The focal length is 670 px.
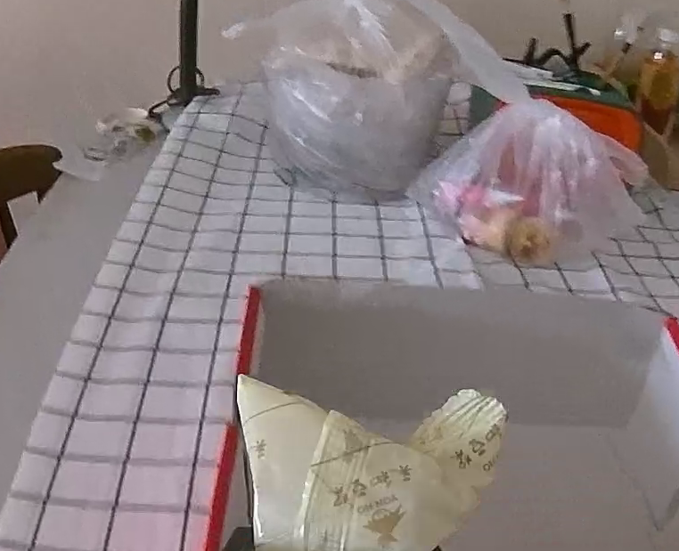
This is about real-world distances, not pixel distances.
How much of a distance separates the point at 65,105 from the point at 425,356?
0.829 meters

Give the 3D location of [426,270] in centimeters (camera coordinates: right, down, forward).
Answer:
(7.9, -0.6, 60.4)

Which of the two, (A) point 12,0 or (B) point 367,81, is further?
(A) point 12,0

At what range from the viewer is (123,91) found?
0.995 metres

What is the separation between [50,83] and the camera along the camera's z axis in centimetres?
97.1

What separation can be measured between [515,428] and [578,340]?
0.079 metres

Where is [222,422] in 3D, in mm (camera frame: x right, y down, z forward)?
(-78, 97, 431)

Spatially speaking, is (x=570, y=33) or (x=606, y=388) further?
(x=570, y=33)

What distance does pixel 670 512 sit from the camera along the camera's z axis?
35.6 cm

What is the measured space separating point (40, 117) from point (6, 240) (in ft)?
0.958

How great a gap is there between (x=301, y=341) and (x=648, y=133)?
0.649 meters

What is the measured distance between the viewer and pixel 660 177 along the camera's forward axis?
807 millimetres

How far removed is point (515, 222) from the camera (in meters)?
0.618

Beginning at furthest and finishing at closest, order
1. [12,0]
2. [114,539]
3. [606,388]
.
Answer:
1. [12,0]
2. [606,388]
3. [114,539]

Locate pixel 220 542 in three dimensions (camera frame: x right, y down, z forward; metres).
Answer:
(-0.048, 0.106, 0.248)

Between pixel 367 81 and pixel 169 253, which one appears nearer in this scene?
pixel 169 253

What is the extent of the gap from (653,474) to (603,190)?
11.54 inches

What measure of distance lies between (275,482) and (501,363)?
1.040ft

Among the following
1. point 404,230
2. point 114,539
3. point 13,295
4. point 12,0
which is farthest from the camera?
point 12,0

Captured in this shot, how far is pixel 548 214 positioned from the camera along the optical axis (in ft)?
1.983

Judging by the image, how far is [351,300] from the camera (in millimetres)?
397

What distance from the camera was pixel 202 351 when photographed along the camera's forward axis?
491 millimetres

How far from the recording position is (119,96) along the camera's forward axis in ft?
3.274
